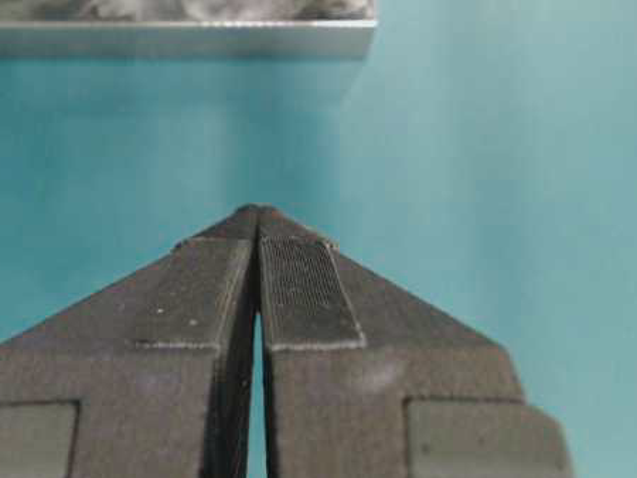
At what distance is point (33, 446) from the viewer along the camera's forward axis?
7.3 centimetres

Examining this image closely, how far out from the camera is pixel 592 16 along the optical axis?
266 mm

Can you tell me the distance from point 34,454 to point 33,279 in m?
0.174

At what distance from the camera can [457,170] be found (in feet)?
0.826

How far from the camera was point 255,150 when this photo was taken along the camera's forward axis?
0.250 metres

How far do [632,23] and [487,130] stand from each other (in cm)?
5.6

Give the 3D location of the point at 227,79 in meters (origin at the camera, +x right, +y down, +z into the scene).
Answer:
(-0.026, -0.045, 0.254)

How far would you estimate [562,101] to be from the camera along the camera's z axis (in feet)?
0.849

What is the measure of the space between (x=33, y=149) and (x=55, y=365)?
17.9 centimetres

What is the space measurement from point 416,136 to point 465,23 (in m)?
0.039

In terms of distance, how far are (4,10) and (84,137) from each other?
40 millimetres

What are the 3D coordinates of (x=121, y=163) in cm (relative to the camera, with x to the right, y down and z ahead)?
(-5.5, -2.1, 24.6)

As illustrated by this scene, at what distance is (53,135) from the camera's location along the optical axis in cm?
24.7

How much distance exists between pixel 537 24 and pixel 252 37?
0.277ft

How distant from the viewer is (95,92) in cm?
25.1

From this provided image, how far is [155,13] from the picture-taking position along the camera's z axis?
238 mm

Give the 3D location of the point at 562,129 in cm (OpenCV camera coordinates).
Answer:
(6.9, -3.1, 25.7)

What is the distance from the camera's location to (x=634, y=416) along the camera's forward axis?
0.785 ft
